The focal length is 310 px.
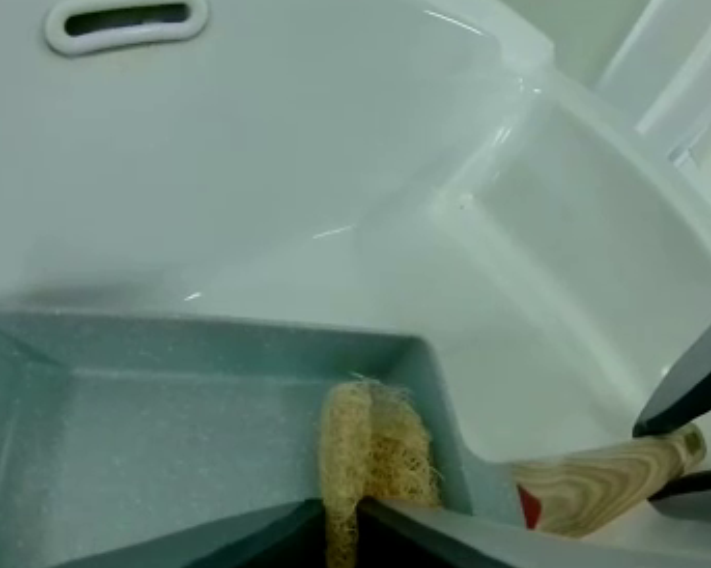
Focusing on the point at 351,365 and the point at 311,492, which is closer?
the point at 311,492

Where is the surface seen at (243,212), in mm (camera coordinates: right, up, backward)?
(-54, 36, -149)

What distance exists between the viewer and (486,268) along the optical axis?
236 millimetres

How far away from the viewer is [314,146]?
0.508 feet

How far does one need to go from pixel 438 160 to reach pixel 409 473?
206 millimetres

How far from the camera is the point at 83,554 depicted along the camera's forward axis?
6.0 cm

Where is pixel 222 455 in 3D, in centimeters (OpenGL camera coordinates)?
(-5.2, -6.5, -10.3)

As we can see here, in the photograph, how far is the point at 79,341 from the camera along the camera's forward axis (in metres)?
0.093

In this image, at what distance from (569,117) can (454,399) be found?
25.1cm

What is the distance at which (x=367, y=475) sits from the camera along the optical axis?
0.098 metres

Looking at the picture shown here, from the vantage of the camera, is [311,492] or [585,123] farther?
[585,123]

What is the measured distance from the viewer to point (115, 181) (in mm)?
101

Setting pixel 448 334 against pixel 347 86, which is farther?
pixel 448 334

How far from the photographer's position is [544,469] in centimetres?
10.1

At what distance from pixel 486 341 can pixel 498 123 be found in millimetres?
177

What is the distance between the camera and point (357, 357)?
0.439 ft

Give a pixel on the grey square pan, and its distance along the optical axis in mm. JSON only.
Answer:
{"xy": [146, 444], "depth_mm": 95}

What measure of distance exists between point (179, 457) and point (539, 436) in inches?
7.60
